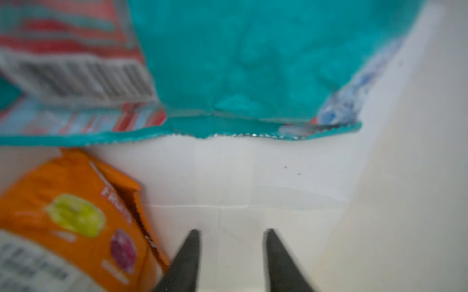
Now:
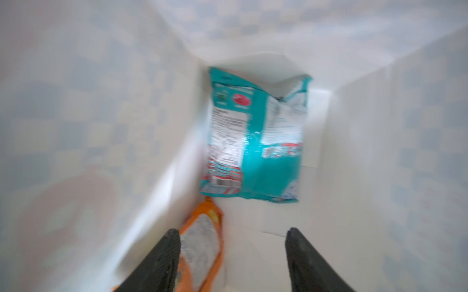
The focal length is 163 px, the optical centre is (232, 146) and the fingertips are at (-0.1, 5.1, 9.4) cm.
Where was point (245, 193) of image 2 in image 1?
[192, 119]
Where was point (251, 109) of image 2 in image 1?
out of view
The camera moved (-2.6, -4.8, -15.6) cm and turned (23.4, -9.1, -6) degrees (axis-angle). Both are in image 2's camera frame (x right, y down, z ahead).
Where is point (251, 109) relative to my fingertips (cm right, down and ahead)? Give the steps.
Match in image 1: out of view, so can't triangulate
Depth ≈ 17.0 cm
Right of the camera ≈ 2.0 cm
Down from the camera ≈ -3.6 cm
Offset = (right, down, depth) - fingertips = (2.0, -3.6, 17.0) - (-0.1, 5.1, 9.4) = (2.1, -8.7, 7.6) cm
Between the fingers? no
